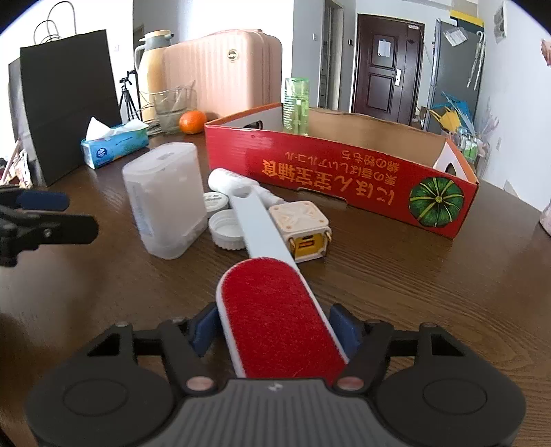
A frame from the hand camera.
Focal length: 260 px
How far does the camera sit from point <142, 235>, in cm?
19.9 cm

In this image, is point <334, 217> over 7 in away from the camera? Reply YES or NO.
YES

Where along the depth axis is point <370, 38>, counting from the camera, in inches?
121.9 in

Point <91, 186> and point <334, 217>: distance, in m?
0.384 m

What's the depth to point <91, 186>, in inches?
13.3 in

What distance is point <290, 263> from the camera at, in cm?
15.7 cm

